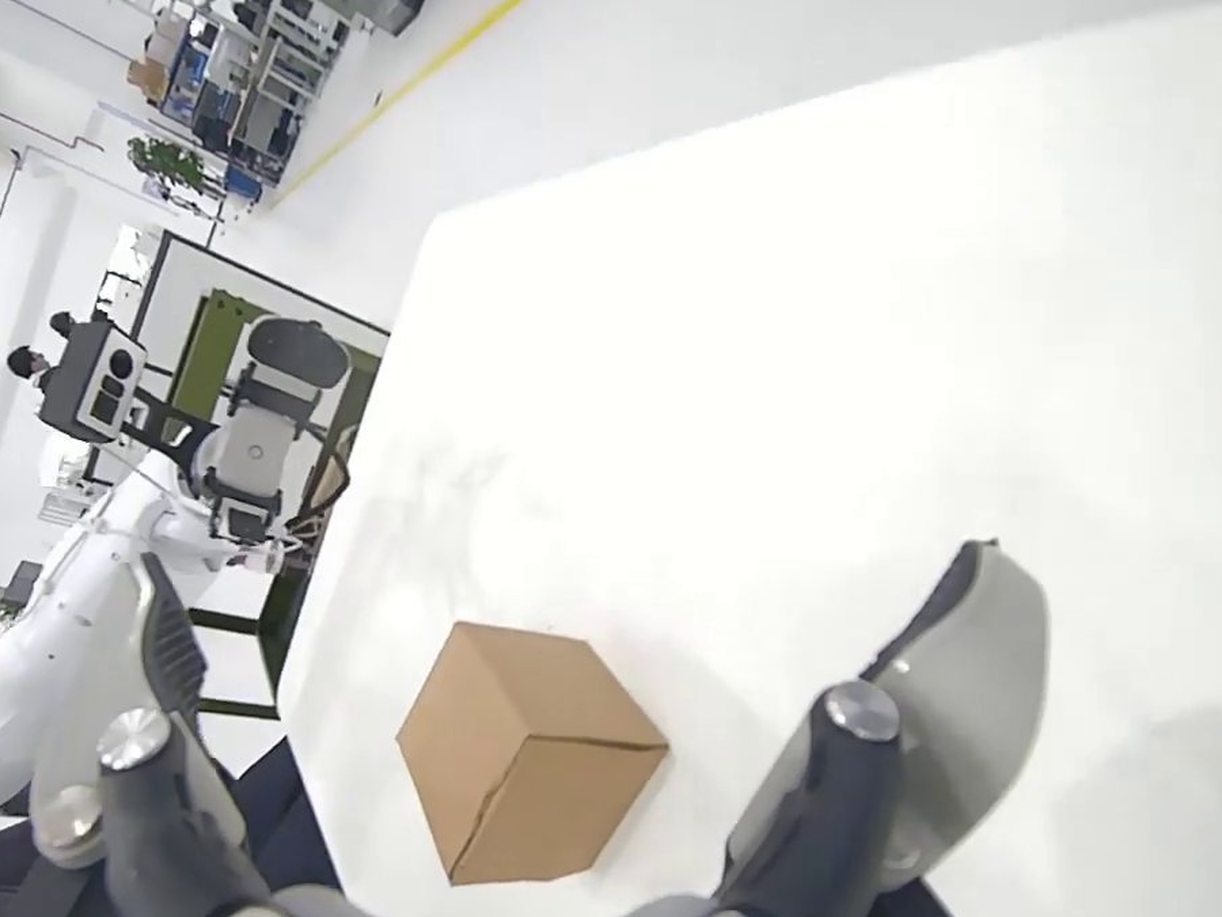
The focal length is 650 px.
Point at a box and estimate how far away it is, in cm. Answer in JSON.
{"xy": [526, 747], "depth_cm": 25.9}
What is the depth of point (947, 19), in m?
0.982
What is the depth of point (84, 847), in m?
0.072
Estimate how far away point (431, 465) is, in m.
0.563
